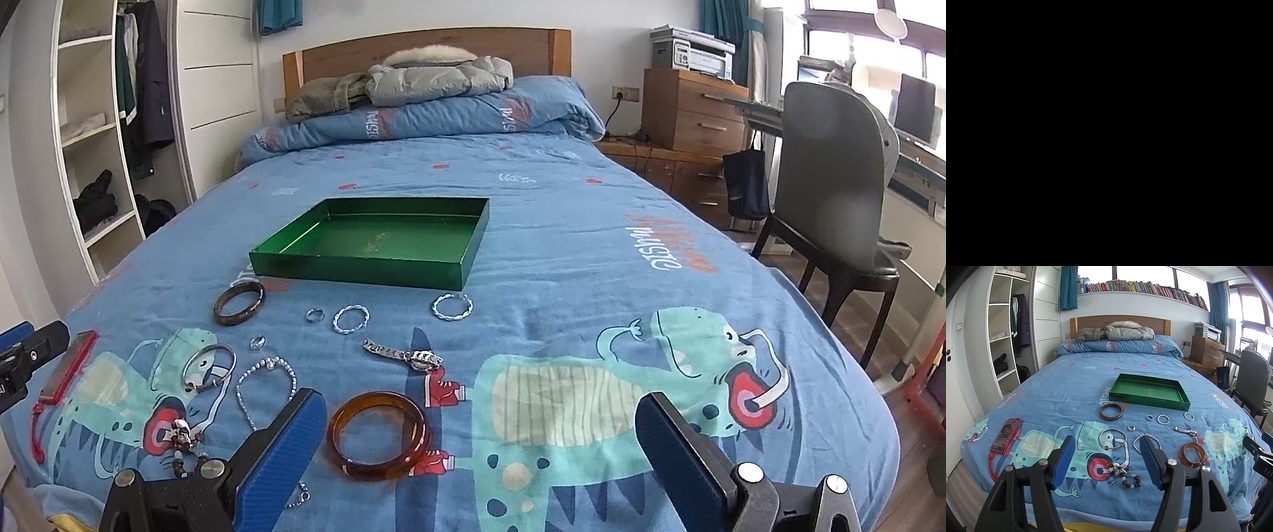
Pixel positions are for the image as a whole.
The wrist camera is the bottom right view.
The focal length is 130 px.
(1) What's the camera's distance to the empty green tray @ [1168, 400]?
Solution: 15.5 inches.
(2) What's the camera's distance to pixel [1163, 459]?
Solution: 3.1 inches.
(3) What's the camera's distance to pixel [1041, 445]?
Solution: 11.6 inches.
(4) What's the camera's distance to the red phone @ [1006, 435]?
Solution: 12.2 inches.
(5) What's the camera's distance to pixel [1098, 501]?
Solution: 7.3 inches.
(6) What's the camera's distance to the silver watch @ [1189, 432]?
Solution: 12.1 inches.
